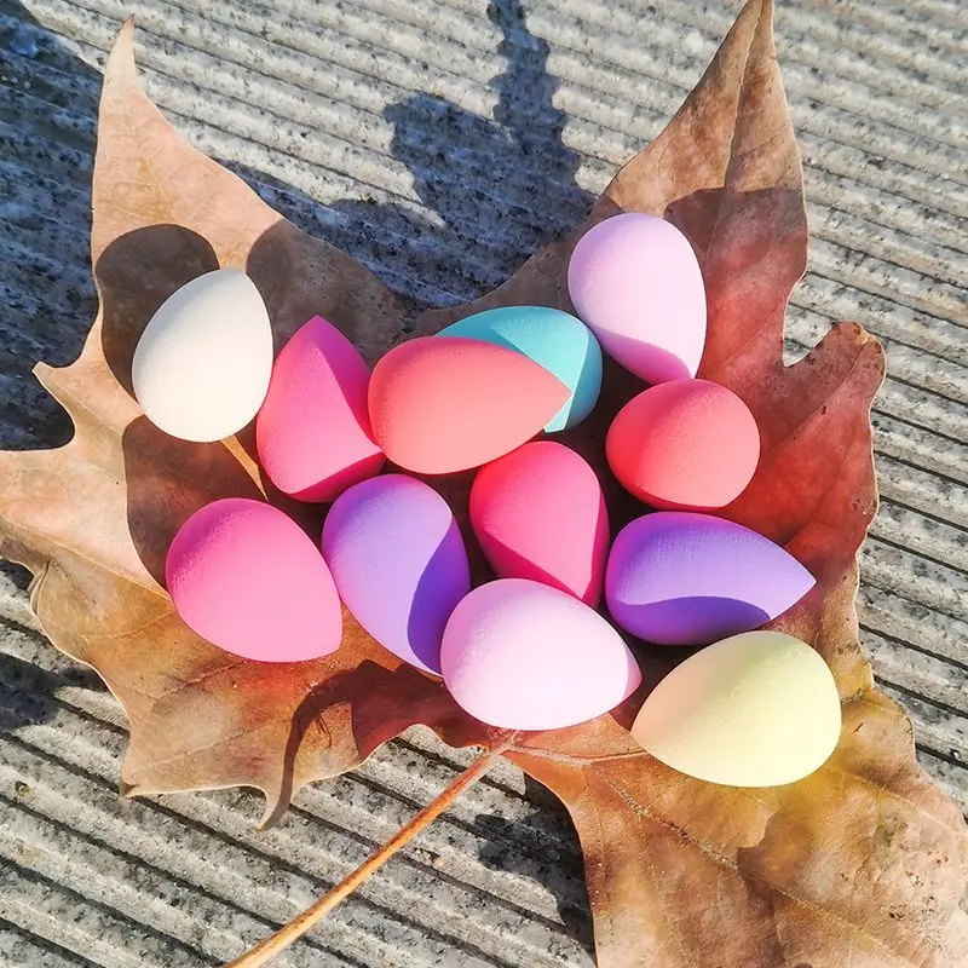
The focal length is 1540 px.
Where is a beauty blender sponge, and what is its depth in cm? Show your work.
Location: (743, 712)
Edge pixels: (632, 729), (837, 699)
Apparent size = √((837 - 632)² + (729 - 699)²) = 207 px
True size ≈ 3.5 cm
Distance from the camera = focal length · true size / apparent size = 1540 · 3.5 / 207 = 26.0 cm
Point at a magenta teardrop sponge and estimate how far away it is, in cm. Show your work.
Location: (316, 418)
Edge pixels: (316, 500), (318, 316)
Apparent size = √((318 - 316)² + (500 - 316)²) = 184 px
True size ≈ 3.3 cm
Distance from the camera = focal length · true size / apparent size = 1540 · 3.3 / 184 = 27.6 cm
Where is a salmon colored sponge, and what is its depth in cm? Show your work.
Location: (459, 402)
Edge pixels: (369, 412), (570, 392)
Apparent size = √((570 - 369)² + (412 - 392)²) = 202 px
True size ≈ 3.6 cm
Distance from the camera = focal length · true size / apparent size = 1540 · 3.6 / 202 = 27.4 cm
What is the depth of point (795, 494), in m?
0.277
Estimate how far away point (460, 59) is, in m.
0.331
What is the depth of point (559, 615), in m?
0.264
